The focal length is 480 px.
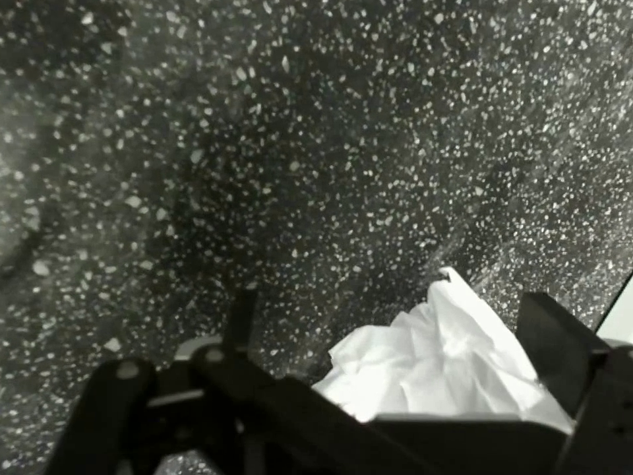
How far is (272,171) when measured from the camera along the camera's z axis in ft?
0.535

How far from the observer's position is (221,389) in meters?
0.101

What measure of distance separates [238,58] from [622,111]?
0.171 metres

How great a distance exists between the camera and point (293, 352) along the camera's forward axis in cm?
20.1

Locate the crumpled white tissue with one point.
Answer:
(436, 360)

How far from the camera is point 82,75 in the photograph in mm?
129

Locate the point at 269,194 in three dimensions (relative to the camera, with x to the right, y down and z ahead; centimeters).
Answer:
(-1.6, -1.5, 16.6)

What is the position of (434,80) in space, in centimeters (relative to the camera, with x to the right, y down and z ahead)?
(4.2, -5.5, 17.3)

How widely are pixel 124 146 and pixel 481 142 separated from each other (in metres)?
0.132

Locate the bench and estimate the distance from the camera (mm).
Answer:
(271, 165), 162 mm

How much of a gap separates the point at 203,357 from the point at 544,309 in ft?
0.333

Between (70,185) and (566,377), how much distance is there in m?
0.151

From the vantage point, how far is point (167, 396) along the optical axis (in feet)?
0.348

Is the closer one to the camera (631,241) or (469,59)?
(469,59)

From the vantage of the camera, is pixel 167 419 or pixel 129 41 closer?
pixel 167 419

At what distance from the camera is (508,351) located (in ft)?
0.602

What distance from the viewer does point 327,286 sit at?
0.633 feet

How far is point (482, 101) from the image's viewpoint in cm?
18.5

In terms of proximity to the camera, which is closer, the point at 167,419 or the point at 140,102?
the point at 167,419
